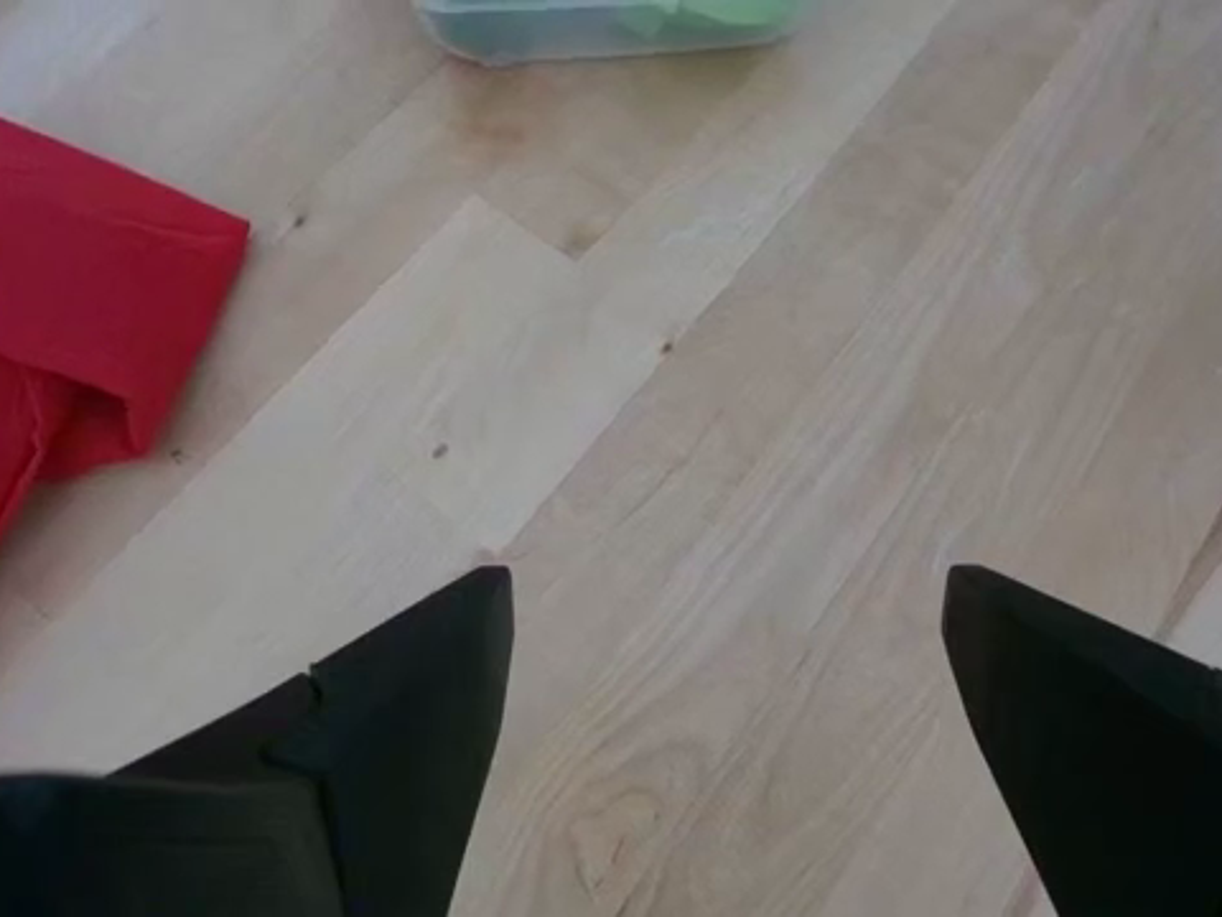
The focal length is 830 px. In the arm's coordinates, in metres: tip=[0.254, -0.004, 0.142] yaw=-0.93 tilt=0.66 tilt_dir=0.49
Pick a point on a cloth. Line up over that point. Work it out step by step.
Cloth: pixel (39, 271)
Where the gripper would land: (638, 675)
Error right in the picture ≈ -0.176 m
Error up in the picture ≈ 0.109 m
Picture right, in the arm's axes = (cos(yaw), sin(yaw)) = (cos(-0.93), sin(-0.93)) = (0.598, -0.802)
Picture up, in the arm's axes = (-sin(yaw), cos(yaw)) = (0.802, 0.598)
Move = error right × picture right + error up × picture up = -0.176 × (0.598, -0.802) + 0.109 × (0.802, 0.598) = (-0.018, 0.206) m
Goal = tip + move = (0.254, -0.004) + (-0.018, 0.206) = (0.236, 0.202) m
Length of the move = √((-0.018)² + 0.206²) = 0.207 m
Lined up before the move (within 0.02 m)? 0.207 ≥ 0.02, so no
